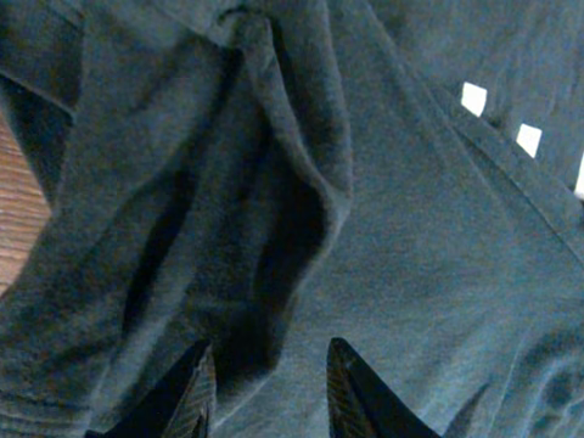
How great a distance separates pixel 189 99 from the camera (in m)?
0.105

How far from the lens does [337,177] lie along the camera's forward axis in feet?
0.376

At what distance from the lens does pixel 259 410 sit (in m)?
0.133

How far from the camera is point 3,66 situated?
0.302 feet

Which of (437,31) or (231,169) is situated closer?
(231,169)

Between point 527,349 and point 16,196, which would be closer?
point 16,196

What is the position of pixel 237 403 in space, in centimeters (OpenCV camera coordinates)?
(-1.7, 5.7, 12.1)

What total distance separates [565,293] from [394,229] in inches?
3.51

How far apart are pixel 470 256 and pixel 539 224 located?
3.5 centimetres

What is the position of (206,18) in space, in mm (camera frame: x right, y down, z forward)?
(-22, -52, 102)

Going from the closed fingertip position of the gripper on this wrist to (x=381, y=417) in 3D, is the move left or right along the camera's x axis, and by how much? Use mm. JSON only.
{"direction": "right", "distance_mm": 19}

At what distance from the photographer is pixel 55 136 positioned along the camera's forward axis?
104mm

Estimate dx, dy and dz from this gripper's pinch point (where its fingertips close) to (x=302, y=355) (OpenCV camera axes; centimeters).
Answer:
(0.9, 1.2, 3.8)

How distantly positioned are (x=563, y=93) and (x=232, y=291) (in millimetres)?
156

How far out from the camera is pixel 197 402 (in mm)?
75

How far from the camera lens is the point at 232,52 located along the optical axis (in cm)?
10.9

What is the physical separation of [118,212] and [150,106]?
0.028 metres

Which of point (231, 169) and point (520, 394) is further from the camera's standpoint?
point (520, 394)

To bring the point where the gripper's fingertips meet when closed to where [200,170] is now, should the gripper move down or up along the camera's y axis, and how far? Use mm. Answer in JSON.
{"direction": "up", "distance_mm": 48}

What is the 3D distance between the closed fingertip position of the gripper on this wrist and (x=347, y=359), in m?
0.023

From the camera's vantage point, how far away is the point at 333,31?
116mm

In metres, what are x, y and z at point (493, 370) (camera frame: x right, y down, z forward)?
(0.081, 0.061, 0.162)

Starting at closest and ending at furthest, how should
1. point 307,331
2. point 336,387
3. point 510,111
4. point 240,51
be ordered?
point 336,387
point 240,51
point 307,331
point 510,111

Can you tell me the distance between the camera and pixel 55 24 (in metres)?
0.094

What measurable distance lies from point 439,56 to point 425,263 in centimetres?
7.4

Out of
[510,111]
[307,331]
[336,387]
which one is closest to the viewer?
[336,387]
